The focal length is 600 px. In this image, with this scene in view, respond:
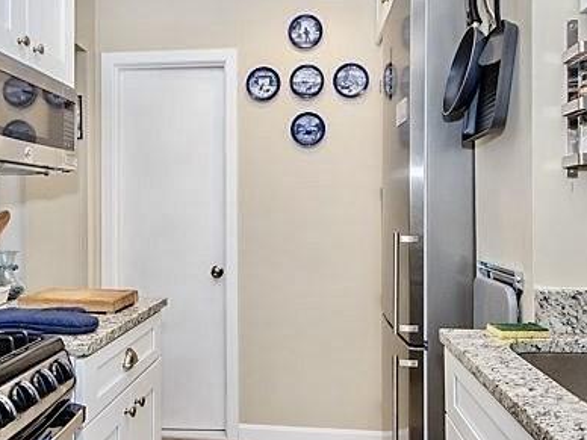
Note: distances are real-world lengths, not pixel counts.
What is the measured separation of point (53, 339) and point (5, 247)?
1.33 meters

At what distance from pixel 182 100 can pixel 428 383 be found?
2.14 m

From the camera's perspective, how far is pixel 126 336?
1824 mm

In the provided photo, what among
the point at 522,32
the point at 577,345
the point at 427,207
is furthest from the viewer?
the point at 427,207

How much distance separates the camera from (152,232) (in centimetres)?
342

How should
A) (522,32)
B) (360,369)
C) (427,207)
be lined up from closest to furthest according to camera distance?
(522,32)
(427,207)
(360,369)

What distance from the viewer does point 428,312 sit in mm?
2075

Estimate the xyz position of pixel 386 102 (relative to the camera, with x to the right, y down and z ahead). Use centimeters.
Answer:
(40, -51, 263)

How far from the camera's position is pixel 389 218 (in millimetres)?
2504

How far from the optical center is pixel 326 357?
3276mm

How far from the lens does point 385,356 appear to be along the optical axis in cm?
266

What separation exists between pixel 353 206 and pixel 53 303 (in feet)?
5.80

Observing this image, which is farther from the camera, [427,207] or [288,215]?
[288,215]

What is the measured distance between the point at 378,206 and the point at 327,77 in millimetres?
750

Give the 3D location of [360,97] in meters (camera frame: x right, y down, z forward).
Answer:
(0.36, -0.66, 3.26)

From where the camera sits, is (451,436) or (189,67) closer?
(451,436)

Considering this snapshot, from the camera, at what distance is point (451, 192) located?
2.08 metres

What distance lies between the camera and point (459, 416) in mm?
1438

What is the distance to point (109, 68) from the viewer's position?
3367mm

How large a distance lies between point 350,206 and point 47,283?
5.32 ft

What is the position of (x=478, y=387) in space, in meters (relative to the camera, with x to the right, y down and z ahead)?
(0.38, 0.35, 1.25)

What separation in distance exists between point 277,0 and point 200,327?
6.16 feet

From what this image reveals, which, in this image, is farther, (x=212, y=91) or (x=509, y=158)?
(x=212, y=91)
